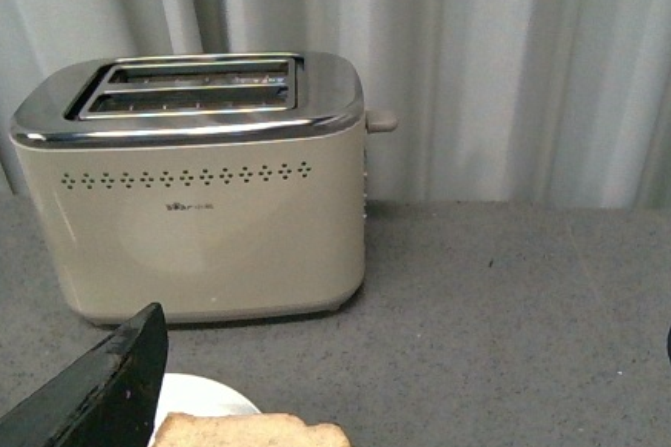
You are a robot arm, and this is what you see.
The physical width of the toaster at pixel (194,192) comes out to 0.24 metres.
